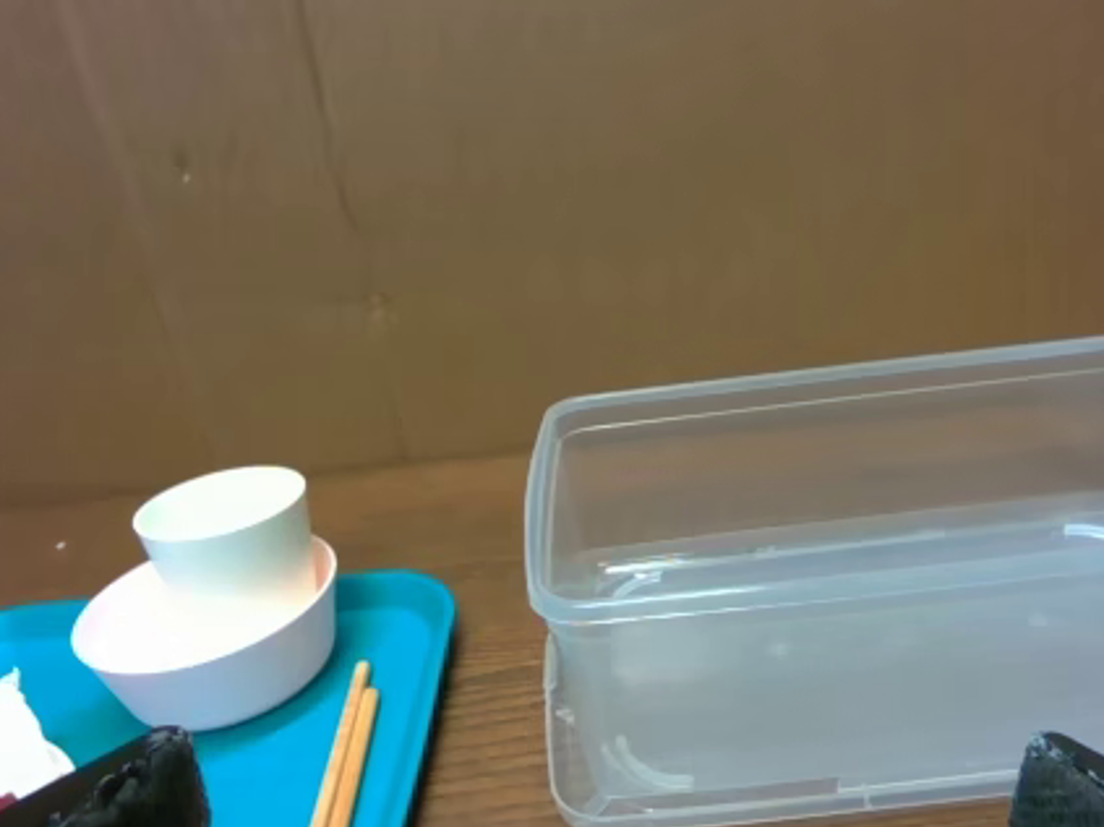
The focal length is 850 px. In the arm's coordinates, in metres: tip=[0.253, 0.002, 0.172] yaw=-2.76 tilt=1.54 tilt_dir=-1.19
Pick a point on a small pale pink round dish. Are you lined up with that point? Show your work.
Small pale pink round dish: pixel (197, 669)
Spot straight below the gripper: below the image
Offset right in the image ≈ -0.190 m
Offset up in the image ≈ 0.210 m
Image right, in the arm's axes = (cos(yaw), sin(yaw)) = (cos(-2.76), sin(-2.76)) = (-0.928, -0.372)
Image up, in the arm's axes = (-sin(yaw), cos(yaw)) = (0.372, -0.928)
Move = offset right * image right + offset up * image up = -0.190 * (-0.928, -0.372) + 0.210 * (0.372, -0.928) = (0.254, -0.124) m
New position = tip + move = (0.253, 0.002) + (0.254, -0.124) = (0.507, -0.122) m
Distance to move = sqrt(0.254^2 + (-0.124)^2) = 0.283 m
Lined up (within 0.02 m)? 0.283 >= 0.02, so no
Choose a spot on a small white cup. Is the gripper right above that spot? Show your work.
Small white cup: pixel (225, 523)
Spot straight below the gripper: below the image
Offset right in the image ≈ -0.195 m
Offset up in the image ≈ 0.277 m
Image right, in the arm's axes = (cos(yaw), sin(yaw)) = (cos(-2.76), sin(-2.76)) = (-0.928, -0.372)
Image up, in the arm's axes = (-sin(yaw), cos(yaw)) = (0.372, -0.928)
Move = offset right * image right + offset up * image up = -0.195 * (-0.928, -0.372) + 0.277 * (0.372, -0.928) = (0.284, -0.185) m
New position = tip + move = (0.253, 0.002) + (0.284, -0.185) = (0.537, -0.183) m
Distance to move = sqrt(0.284^2 + (-0.185)^2) = 0.339 m
Lined up (within 0.02 m)? 0.339 >= 0.02, so no
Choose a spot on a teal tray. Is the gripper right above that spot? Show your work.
Teal tray: pixel (264, 755)
Spot straight below the gripper: below the image
Offset right in the image ≈ -0.172 m
Offset up in the image ≈ 0.204 m
Image right, in the arm's axes = (cos(yaw), sin(yaw)) = (cos(-2.76), sin(-2.76)) = (-0.928, -0.372)
Image up, in the arm's axes = (-sin(yaw), cos(yaw)) = (0.372, -0.928)
Move = offset right * image right + offset up * image up = -0.172 * (-0.928, -0.372) + 0.204 * (0.372, -0.928) = (0.236, -0.125) m
New position = tip + move = (0.253, 0.002) + (0.236, -0.125) = (0.489, -0.123) m
Distance to move = sqrt(0.236^2 + (-0.125)^2) = 0.267 m
Lined up (within 0.02 m)? 0.267 >= 0.02, so no
